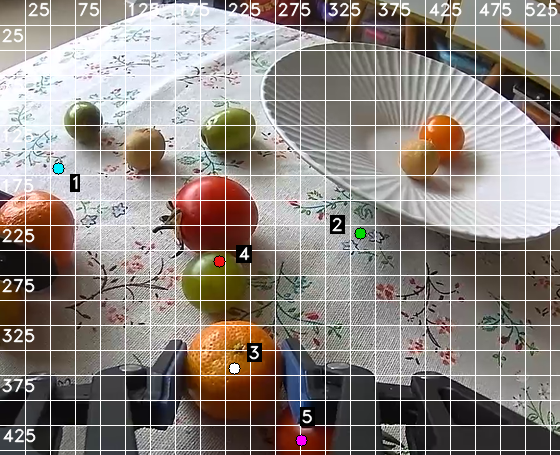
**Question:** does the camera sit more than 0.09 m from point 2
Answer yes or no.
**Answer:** Yes.

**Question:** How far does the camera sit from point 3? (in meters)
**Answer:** 0.120 m.

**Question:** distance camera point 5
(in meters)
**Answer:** 0.118 m.

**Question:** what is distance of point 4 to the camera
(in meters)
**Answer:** 0.170 m.

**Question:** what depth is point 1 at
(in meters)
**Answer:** 0.233 m.

